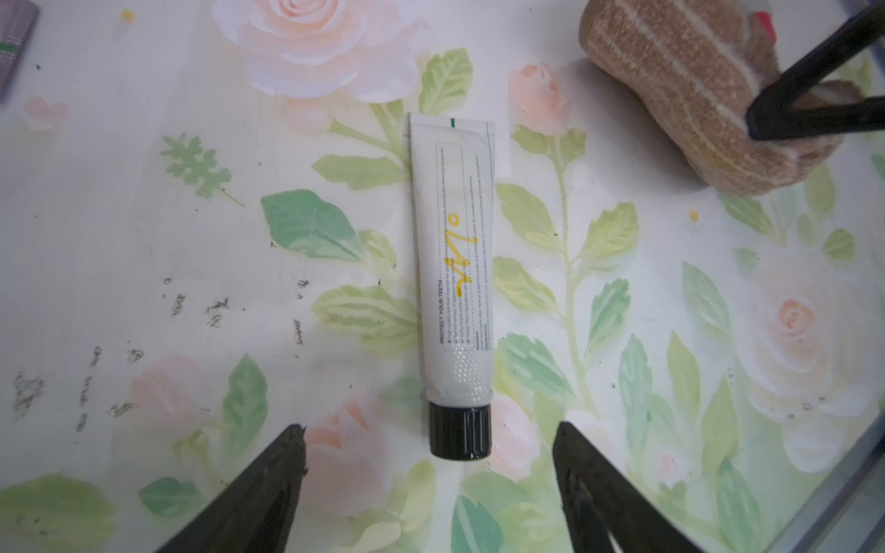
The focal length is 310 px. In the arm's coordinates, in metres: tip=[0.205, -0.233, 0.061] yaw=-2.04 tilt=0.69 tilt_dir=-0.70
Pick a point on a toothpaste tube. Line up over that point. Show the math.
Toothpaste tube: pixel (456, 191)
Going straight down, the gripper lands at: (414, 407)
Error right in the picture ≈ 0.020 m
Error up in the picture ≈ 0.100 m
Picture right, in the arm's axes = (cos(yaw), sin(yaw)) = (cos(-2.04), sin(-2.04)) = (-0.452, -0.892)
Picture up, in the arm's axes = (-sin(yaw), cos(yaw)) = (0.892, -0.452)
Move = error right × picture right + error up × picture up = 0.020 × (-0.452, -0.892) + 0.100 × (0.892, -0.452) = (0.080, -0.063) m
Goal = tip + move = (0.205, -0.233) + (0.080, -0.063) = (0.285, -0.296) m
Length of the move = √(0.080² + (-0.063)²) = 0.102 m
Lined up before moving (within 0.02 m)? 0.102 ≥ 0.02, so no
